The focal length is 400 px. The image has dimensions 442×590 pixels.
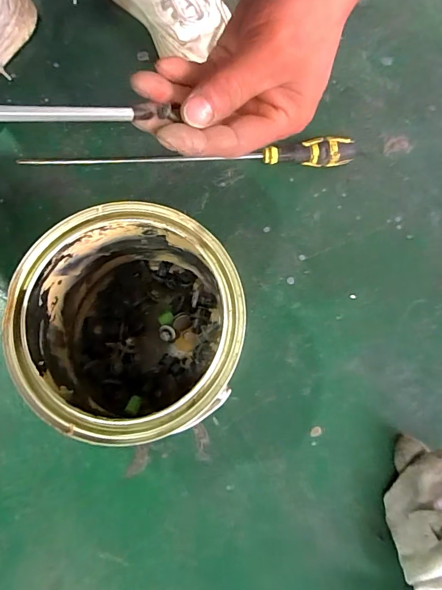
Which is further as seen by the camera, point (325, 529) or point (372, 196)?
point (372, 196)

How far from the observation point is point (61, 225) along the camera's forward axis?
0.271 metres

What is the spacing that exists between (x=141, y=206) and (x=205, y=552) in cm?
31.0

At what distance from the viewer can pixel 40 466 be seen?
1.228 feet

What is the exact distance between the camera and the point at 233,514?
1.267 feet

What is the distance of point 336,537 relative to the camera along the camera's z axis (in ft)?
1.270

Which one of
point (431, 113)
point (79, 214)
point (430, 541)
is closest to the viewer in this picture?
point (79, 214)

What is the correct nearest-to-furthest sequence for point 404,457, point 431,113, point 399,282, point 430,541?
point 430,541
point 404,457
point 399,282
point 431,113

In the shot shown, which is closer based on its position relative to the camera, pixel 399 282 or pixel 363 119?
pixel 399 282

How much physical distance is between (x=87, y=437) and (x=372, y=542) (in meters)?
0.289

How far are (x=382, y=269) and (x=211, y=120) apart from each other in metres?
0.303

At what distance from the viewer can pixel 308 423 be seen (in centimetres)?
41.2

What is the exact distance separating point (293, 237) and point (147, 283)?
172 mm

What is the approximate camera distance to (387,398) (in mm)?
421

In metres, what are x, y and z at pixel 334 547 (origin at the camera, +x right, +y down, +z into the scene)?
(0.097, 0.218, 0.385)

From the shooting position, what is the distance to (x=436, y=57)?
1.706 feet

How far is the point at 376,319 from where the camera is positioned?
1.443ft

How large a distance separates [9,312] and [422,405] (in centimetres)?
38.9

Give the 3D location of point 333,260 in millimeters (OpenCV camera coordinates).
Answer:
(124, -44, 452)

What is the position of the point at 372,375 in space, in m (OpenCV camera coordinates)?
(0.152, 0.077, 0.426)

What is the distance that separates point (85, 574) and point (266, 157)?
444 millimetres

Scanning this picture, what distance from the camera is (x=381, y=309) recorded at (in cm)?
44.2

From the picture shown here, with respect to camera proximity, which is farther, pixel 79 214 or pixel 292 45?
pixel 79 214
